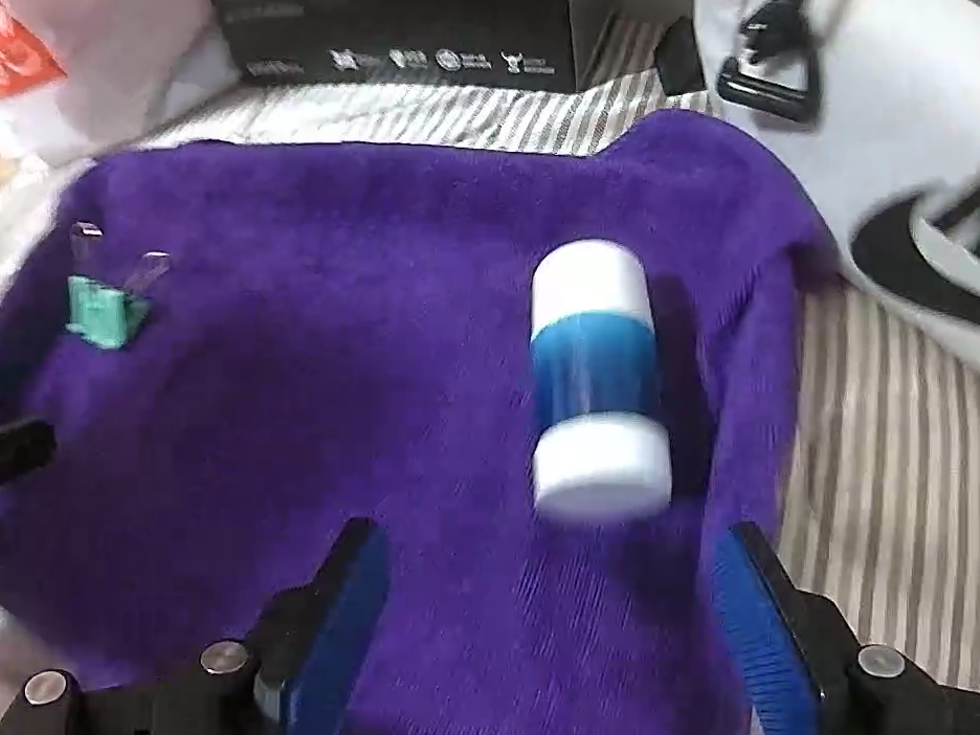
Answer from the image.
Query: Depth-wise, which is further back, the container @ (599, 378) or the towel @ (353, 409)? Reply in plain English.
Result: The towel, I'd say.
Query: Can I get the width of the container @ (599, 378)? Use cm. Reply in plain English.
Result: Somewhere near 3.4 cm.
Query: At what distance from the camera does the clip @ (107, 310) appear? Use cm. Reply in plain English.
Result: Looks like 22.6 cm.
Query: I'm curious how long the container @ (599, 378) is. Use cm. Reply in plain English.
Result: I make the container @ (599, 378) about 8.2 cm.
